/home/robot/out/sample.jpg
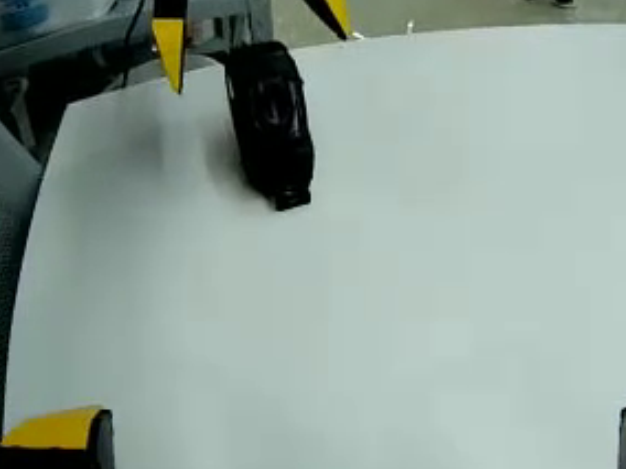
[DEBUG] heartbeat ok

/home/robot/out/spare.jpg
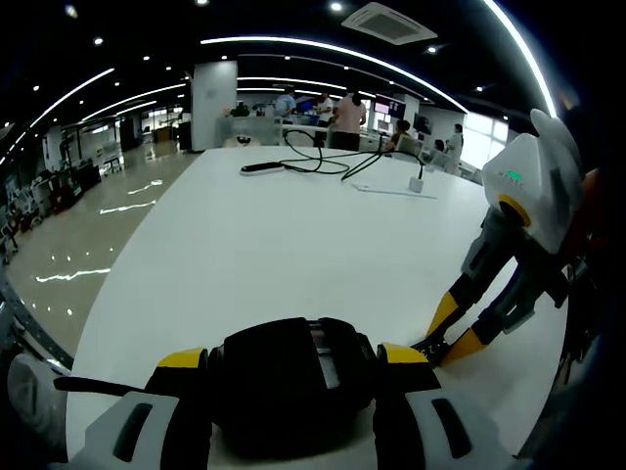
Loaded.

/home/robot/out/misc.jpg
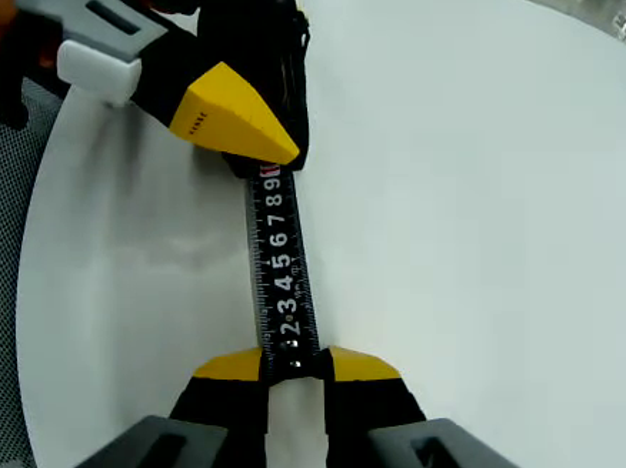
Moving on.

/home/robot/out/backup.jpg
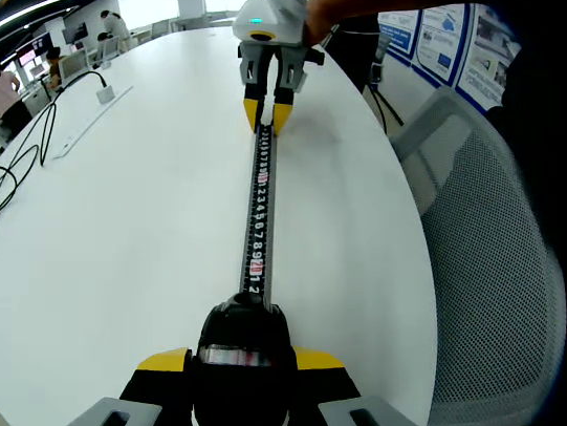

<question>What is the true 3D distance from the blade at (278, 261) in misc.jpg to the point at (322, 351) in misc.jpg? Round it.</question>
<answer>0.04 m</answer>
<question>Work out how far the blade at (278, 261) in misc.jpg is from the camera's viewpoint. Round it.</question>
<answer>0.13 m</answer>
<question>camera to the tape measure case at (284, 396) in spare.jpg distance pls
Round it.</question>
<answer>0.06 m</answer>
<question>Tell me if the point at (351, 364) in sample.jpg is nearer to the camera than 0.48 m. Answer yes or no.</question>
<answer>yes</answer>
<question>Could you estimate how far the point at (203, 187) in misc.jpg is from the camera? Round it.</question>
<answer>0.16 m</answer>
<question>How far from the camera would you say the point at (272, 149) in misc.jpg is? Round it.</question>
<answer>0.11 m</answer>
